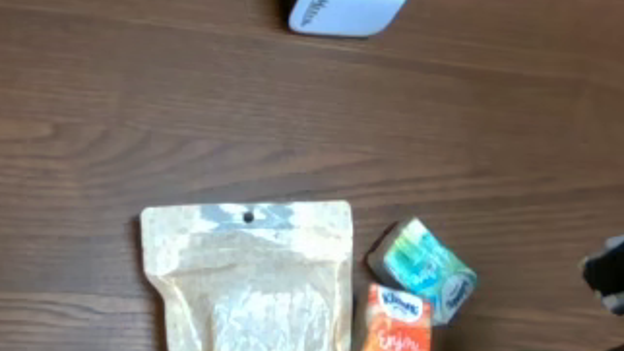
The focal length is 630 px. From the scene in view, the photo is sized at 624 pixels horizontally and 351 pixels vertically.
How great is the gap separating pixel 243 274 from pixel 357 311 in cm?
10.9

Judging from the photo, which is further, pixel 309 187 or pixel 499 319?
pixel 499 319

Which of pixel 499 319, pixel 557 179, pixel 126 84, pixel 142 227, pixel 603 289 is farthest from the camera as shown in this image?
pixel 557 179

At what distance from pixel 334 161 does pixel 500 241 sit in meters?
0.166

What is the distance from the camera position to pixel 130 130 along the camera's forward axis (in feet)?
1.519

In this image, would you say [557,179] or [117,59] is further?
[557,179]

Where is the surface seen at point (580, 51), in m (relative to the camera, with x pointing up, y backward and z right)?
(0.117, -0.669, 0.255)

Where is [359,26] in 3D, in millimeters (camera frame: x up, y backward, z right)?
(121, -546, 36)

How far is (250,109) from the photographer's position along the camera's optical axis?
1.667 ft

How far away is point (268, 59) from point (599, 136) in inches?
13.17

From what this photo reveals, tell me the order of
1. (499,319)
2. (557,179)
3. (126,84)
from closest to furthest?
(126,84) < (499,319) < (557,179)

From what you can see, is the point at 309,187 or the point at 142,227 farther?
the point at 309,187

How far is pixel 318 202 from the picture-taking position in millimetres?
472

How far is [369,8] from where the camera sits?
530 mm

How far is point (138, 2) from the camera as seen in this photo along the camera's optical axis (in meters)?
0.495

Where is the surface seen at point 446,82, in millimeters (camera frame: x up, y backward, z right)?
(80, -594, 116)

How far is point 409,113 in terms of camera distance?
569 mm

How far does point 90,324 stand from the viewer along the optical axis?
411mm

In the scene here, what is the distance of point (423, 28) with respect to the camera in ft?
1.967

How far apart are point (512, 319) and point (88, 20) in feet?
1.388

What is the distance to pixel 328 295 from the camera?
17.97 inches

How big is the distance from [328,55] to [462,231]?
0.187 m

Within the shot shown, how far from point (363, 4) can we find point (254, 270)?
22.9 centimetres
